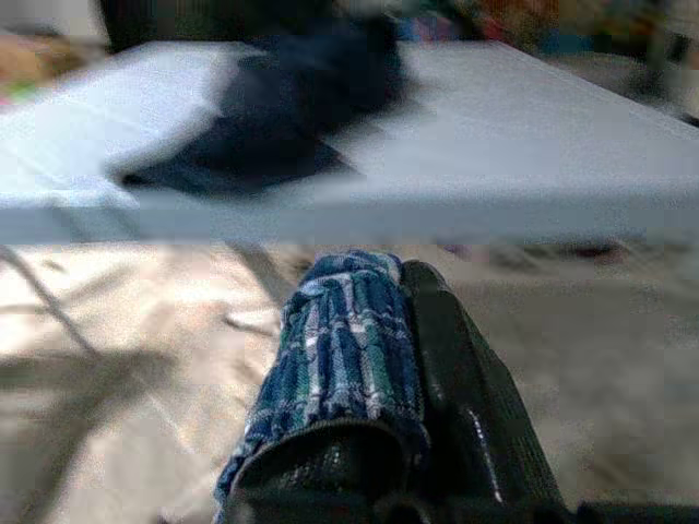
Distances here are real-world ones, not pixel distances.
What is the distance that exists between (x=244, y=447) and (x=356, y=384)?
1.8 centimetres

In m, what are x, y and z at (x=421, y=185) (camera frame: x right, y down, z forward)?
(0.051, -0.052, 0.317)

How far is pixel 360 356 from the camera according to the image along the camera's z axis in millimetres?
62

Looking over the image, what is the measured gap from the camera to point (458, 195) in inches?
12.51

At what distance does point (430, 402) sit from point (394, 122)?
395mm

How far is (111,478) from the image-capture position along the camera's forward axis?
35.09 inches

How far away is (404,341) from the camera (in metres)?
0.066

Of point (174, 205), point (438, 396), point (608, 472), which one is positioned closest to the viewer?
point (438, 396)

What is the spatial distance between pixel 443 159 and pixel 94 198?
10.16 inches

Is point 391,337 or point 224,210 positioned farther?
point 224,210

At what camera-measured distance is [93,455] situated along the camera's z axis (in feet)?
3.064

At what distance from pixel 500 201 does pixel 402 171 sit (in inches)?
2.92

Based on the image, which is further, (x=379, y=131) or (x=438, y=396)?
(x=379, y=131)

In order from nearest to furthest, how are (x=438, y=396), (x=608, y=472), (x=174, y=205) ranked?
(x=438, y=396)
(x=174, y=205)
(x=608, y=472)

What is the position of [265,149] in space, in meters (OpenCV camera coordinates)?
(-0.060, -0.079, 0.321)

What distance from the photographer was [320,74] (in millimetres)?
386

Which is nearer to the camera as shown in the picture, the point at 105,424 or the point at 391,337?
the point at 391,337

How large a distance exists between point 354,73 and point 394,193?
0.176 metres

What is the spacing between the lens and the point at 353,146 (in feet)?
1.216

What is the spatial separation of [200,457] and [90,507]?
0.207m

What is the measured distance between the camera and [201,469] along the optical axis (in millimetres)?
904

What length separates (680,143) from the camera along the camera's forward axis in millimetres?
377

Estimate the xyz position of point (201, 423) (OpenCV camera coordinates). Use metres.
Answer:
(-0.332, 0.371, 0.996)
